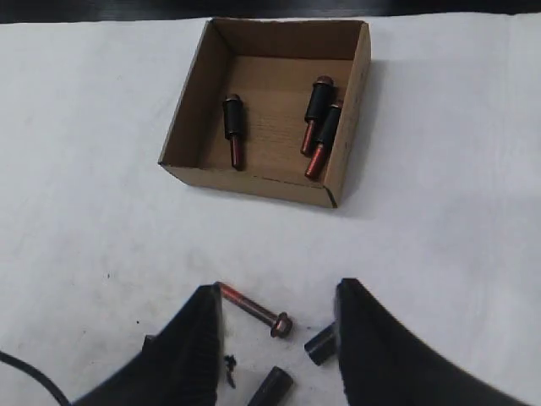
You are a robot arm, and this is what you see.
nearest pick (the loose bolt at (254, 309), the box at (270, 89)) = The loose bolt
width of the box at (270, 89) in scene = 15.4 centimetres
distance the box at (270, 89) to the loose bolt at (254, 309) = 20.5 centimetres
